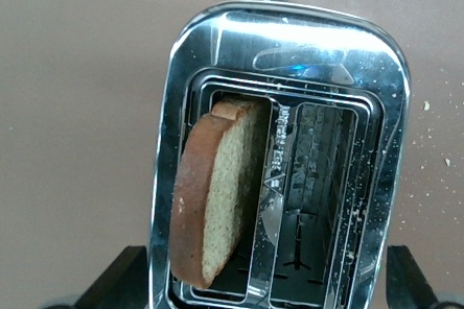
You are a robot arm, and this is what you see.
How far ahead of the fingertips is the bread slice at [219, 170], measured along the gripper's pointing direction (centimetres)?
5.7 cm
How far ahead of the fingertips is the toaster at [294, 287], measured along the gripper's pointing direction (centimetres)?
11.3 cm
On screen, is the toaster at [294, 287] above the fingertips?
No
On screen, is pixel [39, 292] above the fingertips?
No
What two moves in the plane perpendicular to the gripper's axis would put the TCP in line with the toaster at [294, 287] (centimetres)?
Right: 1.0 cm / down: 7.9 cm
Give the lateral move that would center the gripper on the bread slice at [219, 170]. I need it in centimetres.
Left: 3.0 cm
